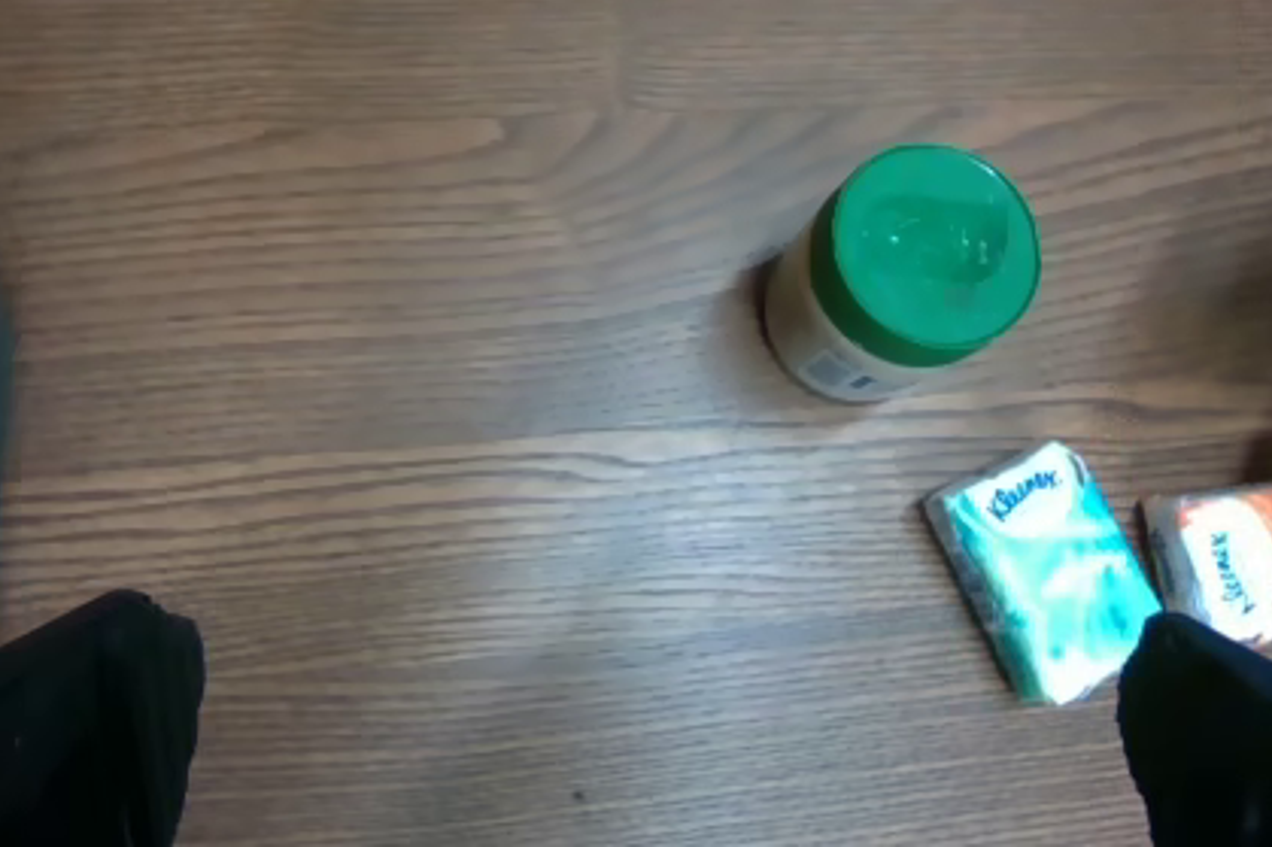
Width-wise, the teal packet comes in at 6 centimeters.
The teal packet appears at a camera distance of 32 centimeters.
